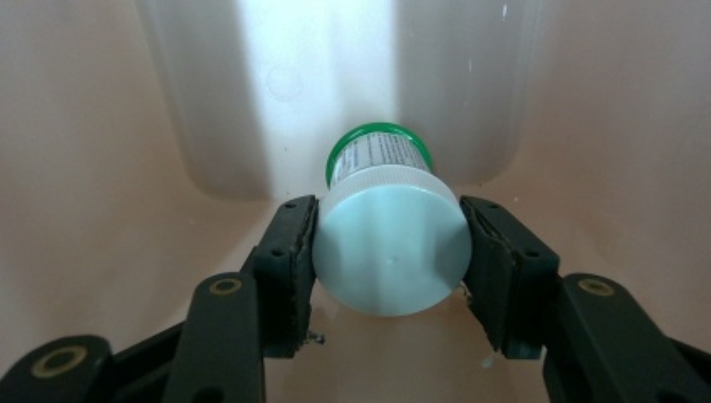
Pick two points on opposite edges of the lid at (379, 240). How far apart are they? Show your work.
Physical size ≈ 3.2 cm
Edge pixels: (316, 240), (470, 240)
Size in the image = 470 − 316 = 154 px
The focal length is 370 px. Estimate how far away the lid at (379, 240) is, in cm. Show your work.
Depth = focal length × physical size ÷ size in the image = 370 × 3.2 ÷ 154 = 7.7 cm
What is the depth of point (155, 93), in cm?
14.3
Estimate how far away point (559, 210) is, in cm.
15.0
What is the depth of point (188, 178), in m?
0.159
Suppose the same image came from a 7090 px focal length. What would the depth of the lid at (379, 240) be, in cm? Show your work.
Depth = focal length × physical size ÷ size in the image = 7090 × 3.2 ÷ 154 = 147.3 cm
